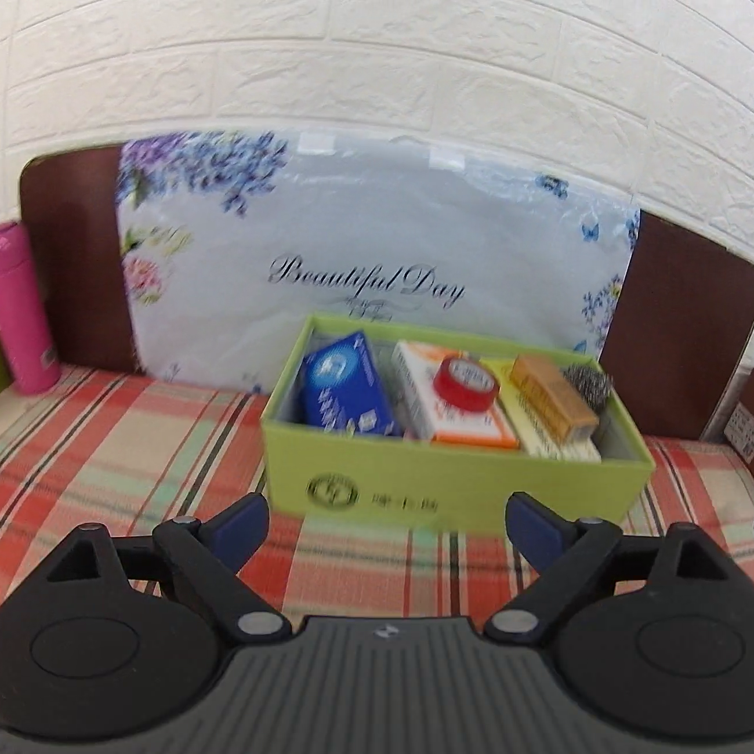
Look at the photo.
Q: To get the red tape roll sliding away from the pink flask, which side of it do I hit, left or right, camera view?
A: left
Q: Which way does the red tape roll slide in the picture if it's pulled toward the pink flask, right or left?
A: left
